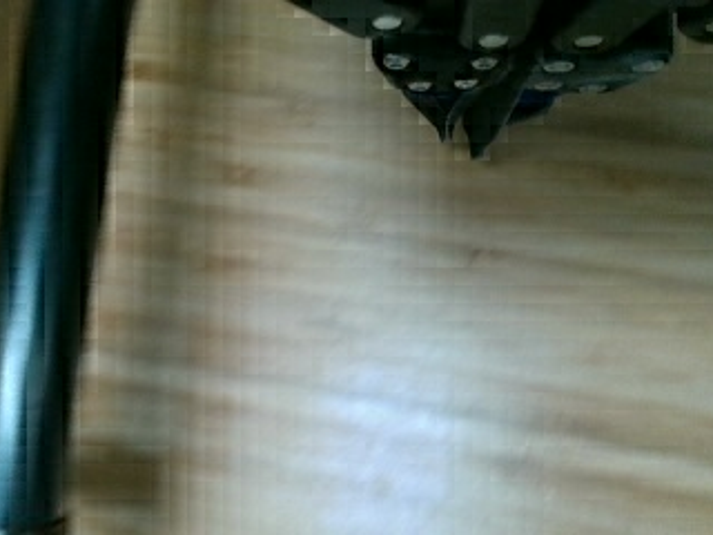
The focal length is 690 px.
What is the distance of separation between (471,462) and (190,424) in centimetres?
8.3

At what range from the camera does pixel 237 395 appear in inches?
8.09

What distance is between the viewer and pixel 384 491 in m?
0.199

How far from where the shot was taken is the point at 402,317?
20.1cm

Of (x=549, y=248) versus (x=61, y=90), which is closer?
(x=61, y=90)

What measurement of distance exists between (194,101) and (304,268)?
6.4cm

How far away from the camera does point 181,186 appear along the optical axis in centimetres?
21.2

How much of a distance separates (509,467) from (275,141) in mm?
117

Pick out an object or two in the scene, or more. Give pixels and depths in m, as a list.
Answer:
- handle [38, 277]: 0.140 m

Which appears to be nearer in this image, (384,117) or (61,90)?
(61,90)

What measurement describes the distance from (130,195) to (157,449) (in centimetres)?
7.9

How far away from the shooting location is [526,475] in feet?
0.637

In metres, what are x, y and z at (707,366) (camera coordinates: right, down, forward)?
(0.095, 0.027, 0.190)

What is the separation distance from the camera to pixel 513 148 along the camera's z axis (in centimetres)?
20.1

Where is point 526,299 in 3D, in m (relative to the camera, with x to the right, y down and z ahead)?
(0.048, 0.009, 0.197)

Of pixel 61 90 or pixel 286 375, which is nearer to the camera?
pixel 61 90

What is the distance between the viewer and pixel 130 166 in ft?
0.704

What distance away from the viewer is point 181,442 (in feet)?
0.678
